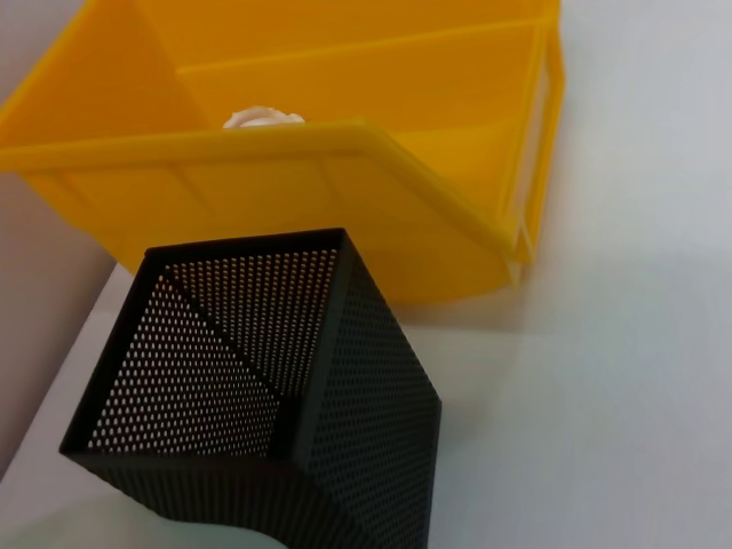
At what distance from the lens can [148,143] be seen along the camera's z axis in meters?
0.251

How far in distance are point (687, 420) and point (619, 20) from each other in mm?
243

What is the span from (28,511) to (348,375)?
213 mm

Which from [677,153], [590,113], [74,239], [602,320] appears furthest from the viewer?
[74,239]

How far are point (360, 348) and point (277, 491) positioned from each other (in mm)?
48

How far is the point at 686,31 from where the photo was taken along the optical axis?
36.8cm

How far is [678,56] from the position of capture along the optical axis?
0.359m

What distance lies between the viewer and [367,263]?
0.292m

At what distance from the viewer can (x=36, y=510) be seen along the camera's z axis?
1.059 ft

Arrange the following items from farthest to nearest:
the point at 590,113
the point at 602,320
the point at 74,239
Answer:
the point at 74,239 → the point at 590,113 → the point at 602,320

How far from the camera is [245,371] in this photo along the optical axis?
274 mm

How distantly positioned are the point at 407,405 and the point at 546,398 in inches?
2.46

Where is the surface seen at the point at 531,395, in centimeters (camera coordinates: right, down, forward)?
(6.7, 4.6, 27.2)

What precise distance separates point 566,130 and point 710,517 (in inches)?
7.82

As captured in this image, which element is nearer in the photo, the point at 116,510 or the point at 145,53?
the point at 116,510

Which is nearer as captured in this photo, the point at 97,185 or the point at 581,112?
the point at 97,185

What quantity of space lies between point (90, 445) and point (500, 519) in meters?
0.140

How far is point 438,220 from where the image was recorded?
0.249 meters

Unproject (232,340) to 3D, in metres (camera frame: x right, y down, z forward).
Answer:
(-0.048, 0.024, 0.264)

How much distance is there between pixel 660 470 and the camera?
0.239m

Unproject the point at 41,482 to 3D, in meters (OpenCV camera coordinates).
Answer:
(-0.149, 0.097, 0.331)

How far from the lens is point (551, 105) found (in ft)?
1.044

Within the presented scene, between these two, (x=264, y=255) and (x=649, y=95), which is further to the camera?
(x=649, y=95)
